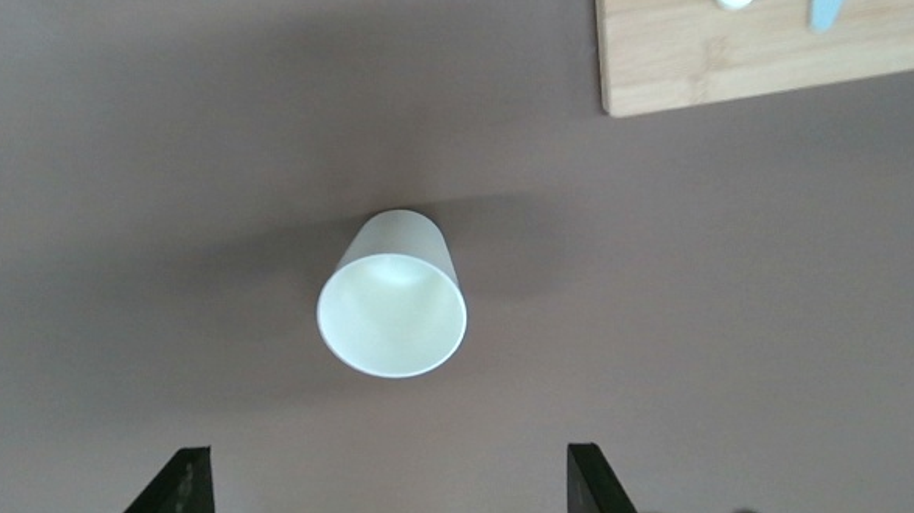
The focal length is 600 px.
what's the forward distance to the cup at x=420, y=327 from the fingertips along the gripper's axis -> 0.196 m.
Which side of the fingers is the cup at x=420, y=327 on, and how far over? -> 0.007 m to the right.
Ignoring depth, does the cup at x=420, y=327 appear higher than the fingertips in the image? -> Yes.
